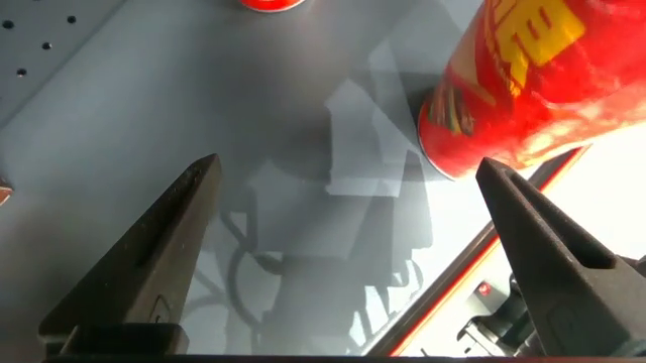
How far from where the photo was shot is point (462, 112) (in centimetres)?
13.0

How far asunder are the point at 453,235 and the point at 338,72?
122 mm

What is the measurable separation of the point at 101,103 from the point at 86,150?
34 millimetres

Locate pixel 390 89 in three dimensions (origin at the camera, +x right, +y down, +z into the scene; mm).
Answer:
(41, -60, 204)

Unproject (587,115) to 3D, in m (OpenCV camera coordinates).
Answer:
(0.066, -0.018, 0.083)

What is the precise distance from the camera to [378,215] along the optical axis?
0.20 m

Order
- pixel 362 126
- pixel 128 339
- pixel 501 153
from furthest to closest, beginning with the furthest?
pixel 362 126
pixel 501 153
pixel 128 339

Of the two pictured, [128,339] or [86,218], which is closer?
[128,339]

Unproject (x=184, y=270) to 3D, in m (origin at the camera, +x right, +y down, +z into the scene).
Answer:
(-0.041, 0.025, 0.096)

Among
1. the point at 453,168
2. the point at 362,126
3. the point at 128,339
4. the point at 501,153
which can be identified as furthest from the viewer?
the point at 362,126

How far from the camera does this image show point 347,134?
204mm

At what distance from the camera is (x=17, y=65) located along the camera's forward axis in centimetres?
21.5

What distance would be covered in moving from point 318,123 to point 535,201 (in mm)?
133

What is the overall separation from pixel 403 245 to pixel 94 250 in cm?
19.8

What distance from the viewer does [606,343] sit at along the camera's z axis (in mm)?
70

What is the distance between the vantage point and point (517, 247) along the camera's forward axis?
0.337 ft

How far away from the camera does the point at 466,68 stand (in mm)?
116

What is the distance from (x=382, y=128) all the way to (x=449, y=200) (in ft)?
0.19

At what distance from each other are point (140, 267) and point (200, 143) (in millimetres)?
149

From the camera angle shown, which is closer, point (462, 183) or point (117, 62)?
point (462, 183)

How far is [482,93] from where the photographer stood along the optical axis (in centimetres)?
11.0

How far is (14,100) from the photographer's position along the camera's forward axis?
227 millimetres
